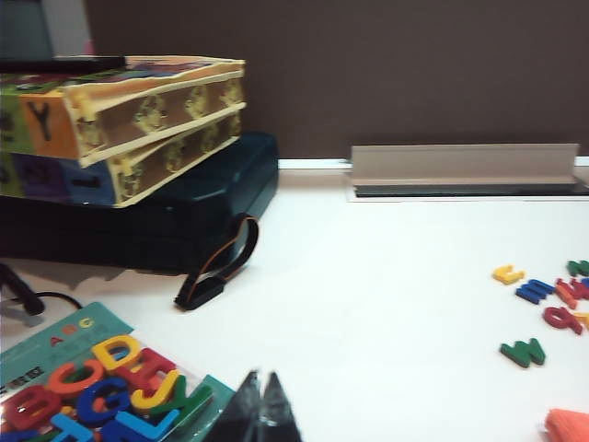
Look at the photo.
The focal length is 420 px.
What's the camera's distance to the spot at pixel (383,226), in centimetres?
Roughly 54.9 cm.

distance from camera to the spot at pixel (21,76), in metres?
Depth: 0.436 m.

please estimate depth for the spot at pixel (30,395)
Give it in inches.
It's 10.1 in away.

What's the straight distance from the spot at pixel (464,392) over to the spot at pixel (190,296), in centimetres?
~24.1 cm

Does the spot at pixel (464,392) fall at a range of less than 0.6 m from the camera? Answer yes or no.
yes

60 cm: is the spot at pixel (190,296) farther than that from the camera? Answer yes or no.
no

